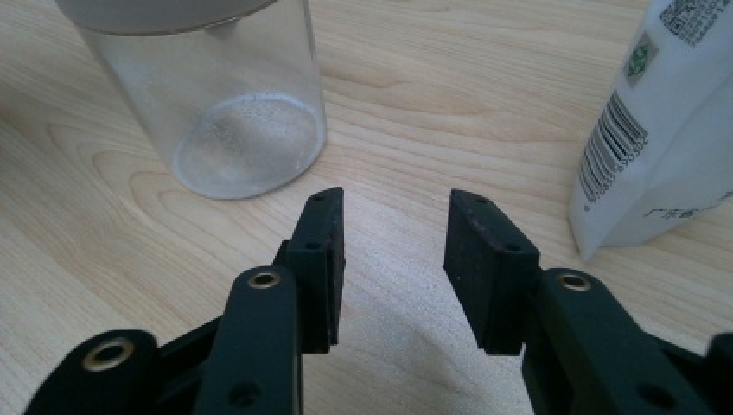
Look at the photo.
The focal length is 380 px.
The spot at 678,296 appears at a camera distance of 12.7 cm.
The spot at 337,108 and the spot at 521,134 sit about 9.4 cm from each other.
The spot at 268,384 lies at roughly 4.8 cm from the camera.
